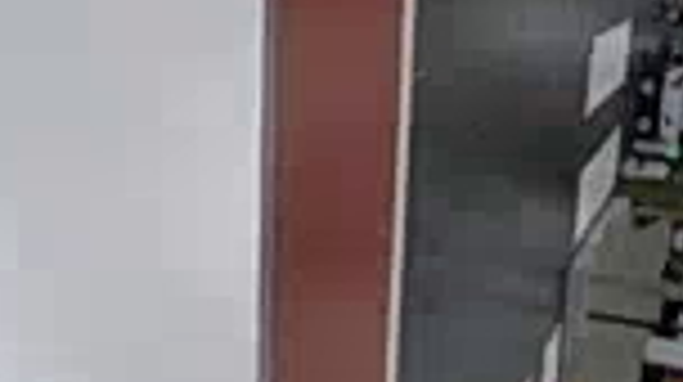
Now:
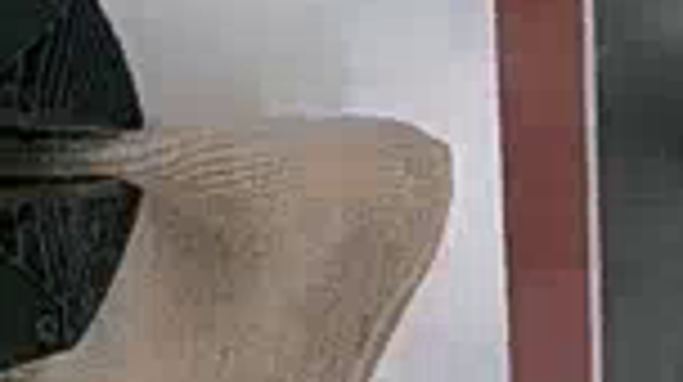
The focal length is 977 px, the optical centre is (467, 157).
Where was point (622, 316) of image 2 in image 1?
[421, 329]
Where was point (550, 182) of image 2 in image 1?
[359, 193]
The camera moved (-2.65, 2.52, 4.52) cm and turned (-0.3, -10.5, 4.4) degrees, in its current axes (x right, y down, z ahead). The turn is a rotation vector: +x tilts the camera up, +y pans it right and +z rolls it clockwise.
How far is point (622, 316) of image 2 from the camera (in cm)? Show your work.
Match in image 1: (421, 329)
Lens distortion: small
With the camera's turn undone = (421, 329) rotated by (0.3, 10.5, -4.4) degrees = (614, 321)
Parallax in x = 614 - 622 = -8 px, too small to triangulate
Estimated depth ≈ 375.5 cm
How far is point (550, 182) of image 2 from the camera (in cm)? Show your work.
Match in image 1: (359, 193)
Lens distortion: small
With the camera's turn undone = (359, 193) rotated by (0.3, 10.5, -4.4) degrees = (541, 189)
Parallax in x = 541 - 550 = -9 px, too small to triangulate
Estimated depth ≈ 301.9 cm
